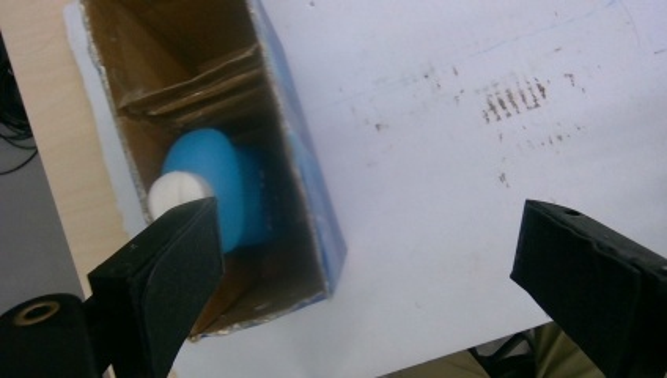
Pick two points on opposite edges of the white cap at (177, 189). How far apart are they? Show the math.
True span ≈ 2.9 cm
Edge pixels: (149, 201), (202, 179)
Apparent span = √((202 − 149)² + (201 − 179)²) = 57 px
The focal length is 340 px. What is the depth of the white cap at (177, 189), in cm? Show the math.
Depth = focal length × true span / apparent span = 340 × 2.9 / 57 = 17.3 cm
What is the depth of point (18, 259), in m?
1.107
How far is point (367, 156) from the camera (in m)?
0.373
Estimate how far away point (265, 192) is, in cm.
27.8
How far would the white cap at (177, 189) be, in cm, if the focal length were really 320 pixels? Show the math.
Depth = focal length × true span / apparent span = 320 × 2.9 / 57 = 16.3 cm
